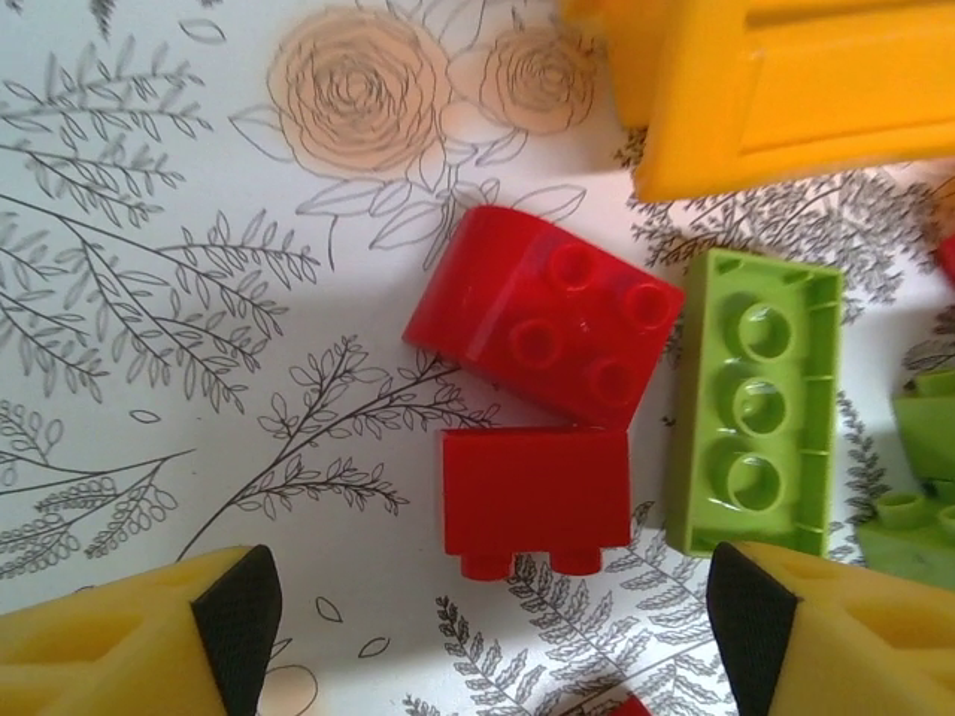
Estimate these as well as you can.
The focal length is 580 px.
In this shot, the vertical image direction of the red lego at column 534, row 309 with respect to the lime green brick at column 751, row 461 is up.
With the red lego at column 534, row 309 as the reference, the lime green brick at column 751, row 461 lies to the right in the picture.
